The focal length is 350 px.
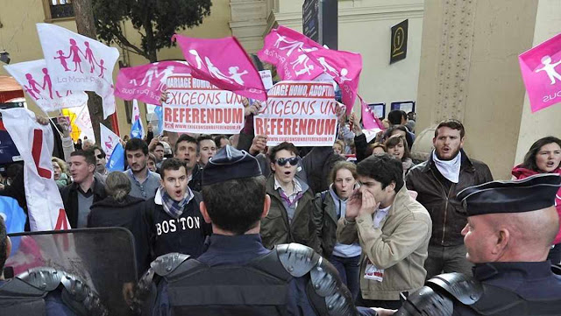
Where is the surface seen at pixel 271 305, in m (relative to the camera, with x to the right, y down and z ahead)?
(-0.03, 0.52, 1.25)

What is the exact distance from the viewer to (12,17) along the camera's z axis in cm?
1669

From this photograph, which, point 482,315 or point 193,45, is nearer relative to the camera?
point 482,315

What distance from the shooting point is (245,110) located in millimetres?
4180

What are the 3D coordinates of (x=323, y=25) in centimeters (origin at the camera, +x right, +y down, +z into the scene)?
(75, -233, 625)

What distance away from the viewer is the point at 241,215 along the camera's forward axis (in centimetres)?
137

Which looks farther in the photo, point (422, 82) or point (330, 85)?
point (422, 82)

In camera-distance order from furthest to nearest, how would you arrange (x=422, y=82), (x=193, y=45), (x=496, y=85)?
(x=422, y=82)
(x=496, y=85)
(x=193, y=45)

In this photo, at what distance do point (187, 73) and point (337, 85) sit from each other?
206 centimetres

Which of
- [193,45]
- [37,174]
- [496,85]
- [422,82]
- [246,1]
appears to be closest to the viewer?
[37,174]

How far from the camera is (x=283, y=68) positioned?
14.7ft

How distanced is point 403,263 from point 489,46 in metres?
4.46

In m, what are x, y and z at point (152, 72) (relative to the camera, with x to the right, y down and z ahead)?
(-1.78, -1.20, 4.94)

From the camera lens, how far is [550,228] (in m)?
1.21

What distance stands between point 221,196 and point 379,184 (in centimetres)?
116

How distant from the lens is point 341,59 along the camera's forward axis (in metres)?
4.30

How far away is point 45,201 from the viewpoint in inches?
112

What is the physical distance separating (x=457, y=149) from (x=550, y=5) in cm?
298

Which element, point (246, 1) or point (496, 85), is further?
point (246, 1)

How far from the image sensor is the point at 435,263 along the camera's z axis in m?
3.14

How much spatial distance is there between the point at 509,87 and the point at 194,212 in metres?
4.82

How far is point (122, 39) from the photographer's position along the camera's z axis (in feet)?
46.7

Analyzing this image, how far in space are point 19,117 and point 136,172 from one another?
131cm
